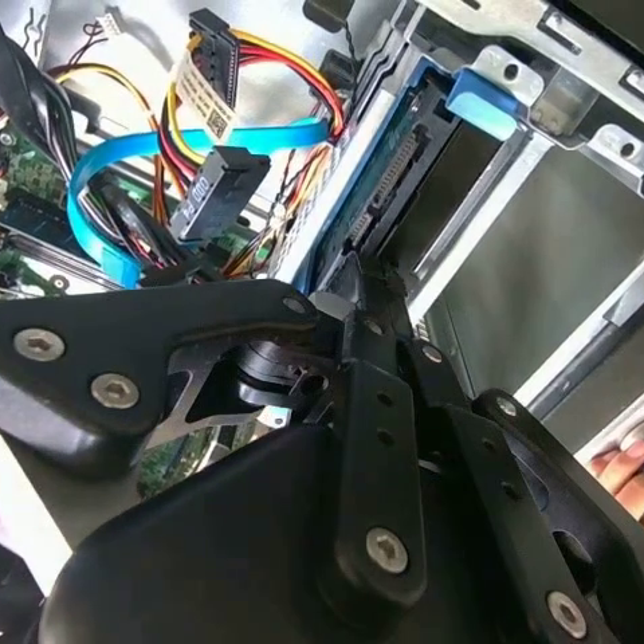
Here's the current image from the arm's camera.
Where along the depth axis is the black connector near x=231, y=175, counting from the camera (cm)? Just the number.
11.0
